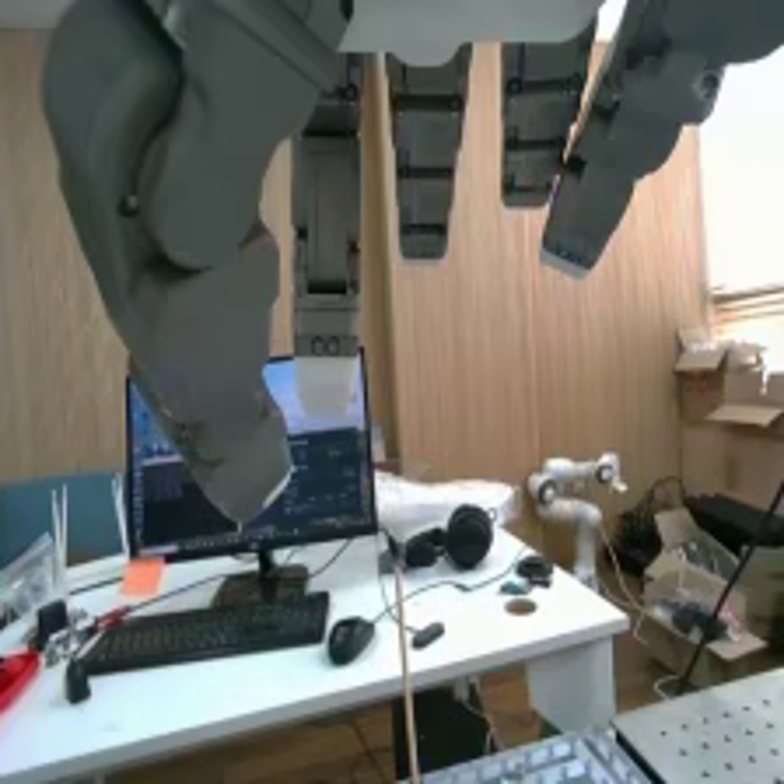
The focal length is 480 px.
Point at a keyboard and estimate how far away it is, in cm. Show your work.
Pixel: (215, 631)
Edge pixels: (94, 650), (326, 616)
Apparent size = sqrt((326 - 94)^2 + (650 - 616)^2) = 234 px
Actual size: about 43.2 cm
Distance from the camera = focal length * actual size / apparent size = 480 * 43.2 / 234 = 88.6 cm
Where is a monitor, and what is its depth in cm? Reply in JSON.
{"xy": [327, 495], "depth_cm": 108.0}
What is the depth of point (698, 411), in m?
2.947
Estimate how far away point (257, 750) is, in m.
1.767
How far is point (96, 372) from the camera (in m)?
2.588
